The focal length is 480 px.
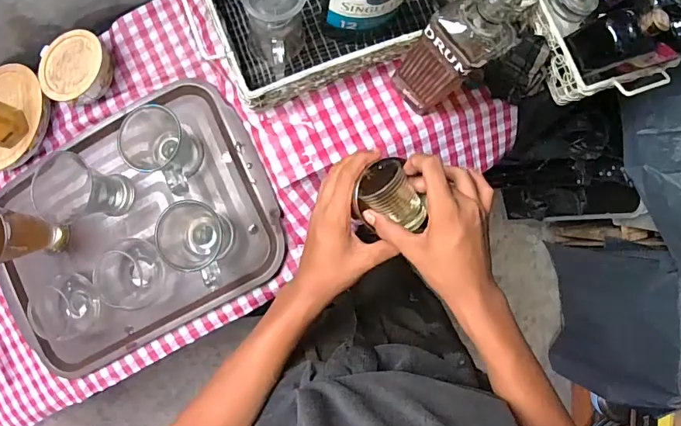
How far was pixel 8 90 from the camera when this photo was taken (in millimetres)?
554

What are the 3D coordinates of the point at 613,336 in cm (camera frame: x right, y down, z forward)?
(68.5, 29.7, 103.3)

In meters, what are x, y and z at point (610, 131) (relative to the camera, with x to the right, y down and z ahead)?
(0.533, -0.177, 0.841)

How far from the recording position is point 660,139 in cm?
72.7

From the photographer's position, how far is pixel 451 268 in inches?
15.65

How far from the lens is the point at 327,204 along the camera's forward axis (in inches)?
17.52

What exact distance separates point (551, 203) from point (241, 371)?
2.969 ft

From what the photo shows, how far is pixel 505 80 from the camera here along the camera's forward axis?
0.619 meters

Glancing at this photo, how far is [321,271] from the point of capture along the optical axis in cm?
44.7

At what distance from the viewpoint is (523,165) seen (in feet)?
3.592

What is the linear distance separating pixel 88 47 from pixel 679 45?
30.71 inches

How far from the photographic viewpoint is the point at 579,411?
1.374 meters

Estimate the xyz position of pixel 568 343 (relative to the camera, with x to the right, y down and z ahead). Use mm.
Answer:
(675, 375, 1264)

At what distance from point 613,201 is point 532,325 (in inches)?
25.20

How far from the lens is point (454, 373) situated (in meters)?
0.449
